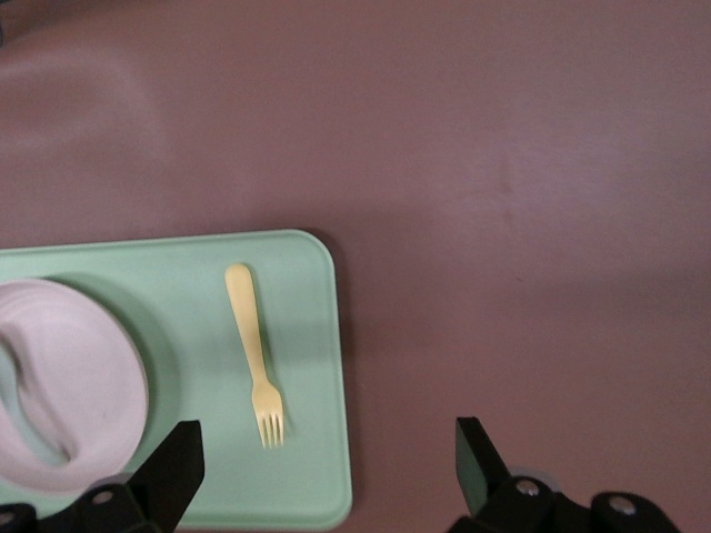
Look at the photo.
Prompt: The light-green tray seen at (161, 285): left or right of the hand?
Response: Left for the light-green tray seen at (161, 285).

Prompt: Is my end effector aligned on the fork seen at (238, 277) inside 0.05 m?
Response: no

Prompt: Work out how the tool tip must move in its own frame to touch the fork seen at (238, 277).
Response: The hand-frame displacement from the fingertips to the fork seen at (238, 277) is 0.087 m to the left, 0.030 m up and 0.200 m forward.

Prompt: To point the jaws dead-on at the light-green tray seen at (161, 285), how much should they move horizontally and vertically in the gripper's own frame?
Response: It's 0.157 m to the left and 0.020 m up in the gripper's frame.

